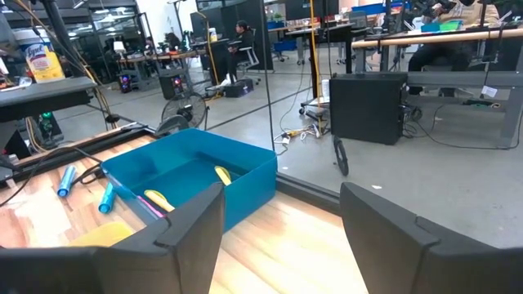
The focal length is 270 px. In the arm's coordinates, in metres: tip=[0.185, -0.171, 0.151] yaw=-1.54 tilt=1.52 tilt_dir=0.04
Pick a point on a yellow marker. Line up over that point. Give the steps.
Yellow marker: at (153, 194)
Going straight down, the gripper lands: below the picture
Error right in the picture ≈ -0.204 m
Error up in the picture ≈ 0.269 m
Picture right, in the arm's axes = (cos(yaw), sin(yaw)) = (cos(-1.54), sin(-1.54)) = (0.031, -1.000)
Picture up, in the arm's axes = (-sin(yaw), cos(yaw)) = (1.000, 0.031)
Move = error right × picture right + error up × picture up = -0.204 × (0.031, -1.000) + 0.269 × (1.000, 0.031) = (0.263, 0.212) m
Goal = tip + move = (0.185, -0.171) + (0.263, 0.212) = (0.448, 0.041) m
Distance to move = √(0.263² + 0.212²) = 0.338 m
Lined up before the move (within 0.02 m)? 0.338 ≥ 0.02, so no
